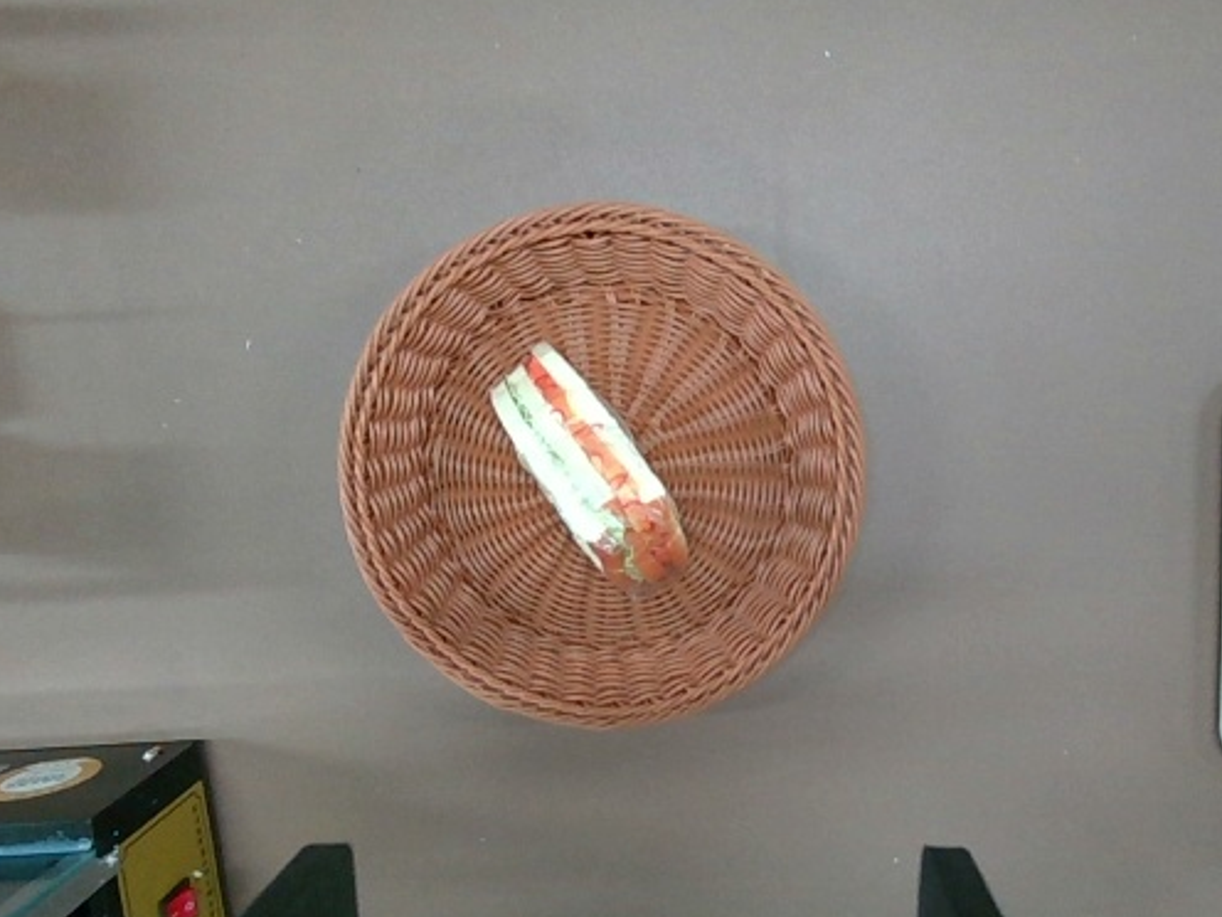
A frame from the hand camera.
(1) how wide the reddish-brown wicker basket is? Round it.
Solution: Roughly 0.29 metres
